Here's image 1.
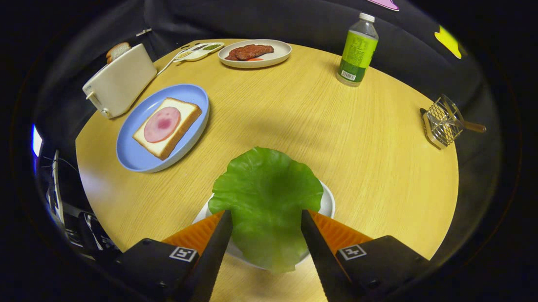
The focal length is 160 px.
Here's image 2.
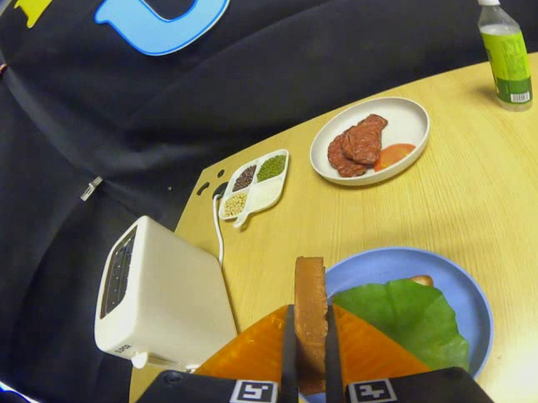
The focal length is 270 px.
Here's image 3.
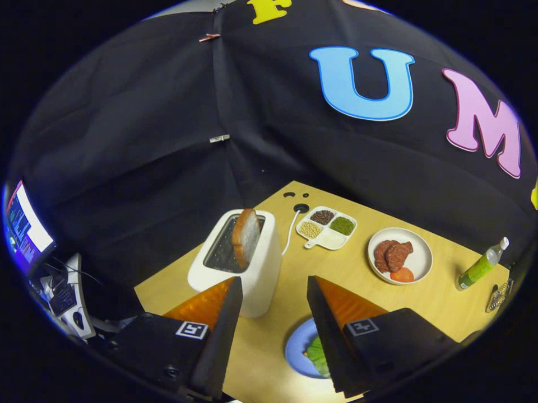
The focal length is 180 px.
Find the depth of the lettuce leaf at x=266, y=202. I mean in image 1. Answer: Approximately 15.5 cm
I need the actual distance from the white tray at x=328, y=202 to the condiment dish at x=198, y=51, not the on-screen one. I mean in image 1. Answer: Approximately 62.0 cm
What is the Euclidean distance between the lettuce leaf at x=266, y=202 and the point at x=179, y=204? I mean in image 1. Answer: Approximately 12.8 cm
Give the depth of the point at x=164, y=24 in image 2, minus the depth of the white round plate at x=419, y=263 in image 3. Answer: 11.8 cm
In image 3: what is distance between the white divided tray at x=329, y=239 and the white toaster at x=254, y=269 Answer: Approximately 28.9 cm
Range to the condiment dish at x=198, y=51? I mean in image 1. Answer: Approximately 41.7 cm
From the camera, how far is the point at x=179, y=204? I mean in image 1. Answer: Approximately 18.6 cm
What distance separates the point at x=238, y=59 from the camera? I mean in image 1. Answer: Approximately 34.9 cm
